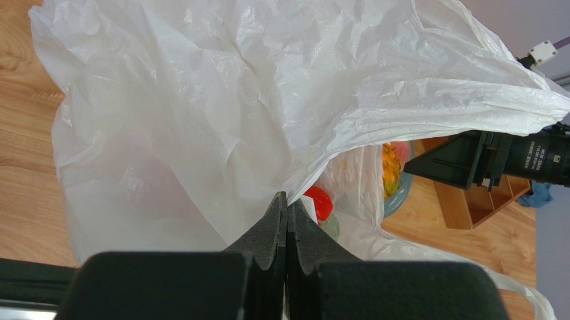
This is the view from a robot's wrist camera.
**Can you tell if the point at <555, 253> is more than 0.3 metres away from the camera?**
yes

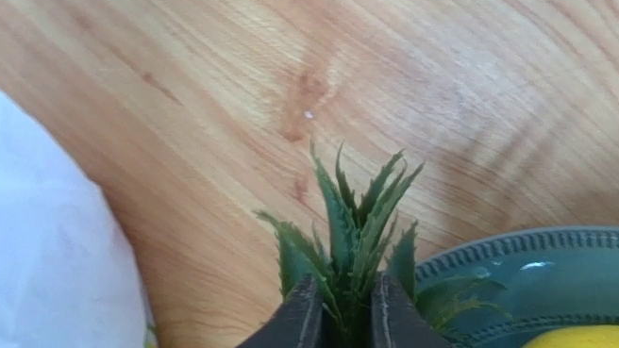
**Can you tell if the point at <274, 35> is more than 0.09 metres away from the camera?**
yes

